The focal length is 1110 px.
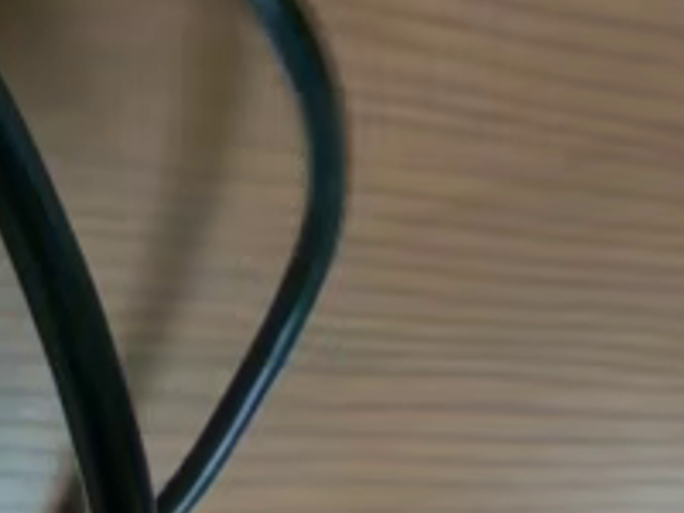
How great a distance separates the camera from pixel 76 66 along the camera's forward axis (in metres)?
0.138

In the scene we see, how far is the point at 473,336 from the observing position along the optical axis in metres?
0.190

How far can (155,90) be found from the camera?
0.144 meters

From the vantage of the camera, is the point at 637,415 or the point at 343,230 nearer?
the point at 343,230

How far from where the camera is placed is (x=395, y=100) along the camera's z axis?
0.541ft

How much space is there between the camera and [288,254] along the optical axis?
16.4 centimetres

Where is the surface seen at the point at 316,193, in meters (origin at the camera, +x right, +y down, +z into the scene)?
(-0.004, -0.009, 0.161)

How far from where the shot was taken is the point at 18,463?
0.500 ft

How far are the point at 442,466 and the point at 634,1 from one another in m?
0.081

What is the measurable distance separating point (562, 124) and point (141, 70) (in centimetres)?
7.1

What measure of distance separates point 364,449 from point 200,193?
5.7cm

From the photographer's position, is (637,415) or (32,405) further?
(637,415)

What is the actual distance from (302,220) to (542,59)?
0.145ft

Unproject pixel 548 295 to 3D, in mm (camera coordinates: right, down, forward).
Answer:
(33, 7, 195)

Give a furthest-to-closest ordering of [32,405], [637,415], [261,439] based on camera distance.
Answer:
[637,415] > [261,439] > [32,405]

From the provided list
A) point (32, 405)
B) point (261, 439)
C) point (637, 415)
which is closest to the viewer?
point (32, 405)

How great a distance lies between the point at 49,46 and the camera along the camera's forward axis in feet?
0.442

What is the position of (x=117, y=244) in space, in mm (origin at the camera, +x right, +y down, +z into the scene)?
(-31, -2, 149)

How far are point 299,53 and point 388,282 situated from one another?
43 millimetres

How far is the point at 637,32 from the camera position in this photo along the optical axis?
18.4 centimetres

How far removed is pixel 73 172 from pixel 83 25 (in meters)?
0.019

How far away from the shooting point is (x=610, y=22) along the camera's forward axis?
0.180 m
